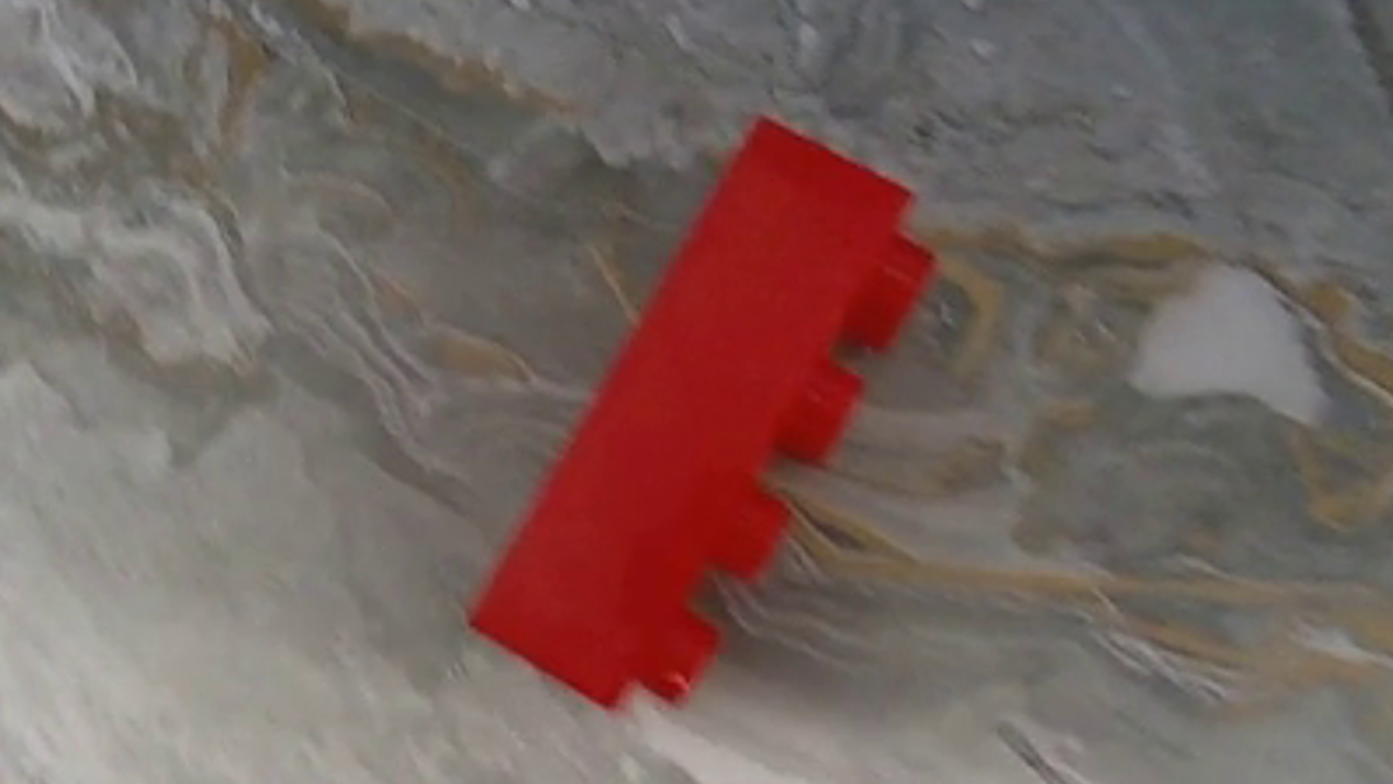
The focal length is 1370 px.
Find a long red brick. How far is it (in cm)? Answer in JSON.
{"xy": [712, 414], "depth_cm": 14.3}
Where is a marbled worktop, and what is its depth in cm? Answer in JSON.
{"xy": [8, 502], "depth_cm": 19.1}
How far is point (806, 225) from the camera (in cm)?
14.3
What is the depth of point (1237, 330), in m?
0.164
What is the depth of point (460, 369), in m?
0.182
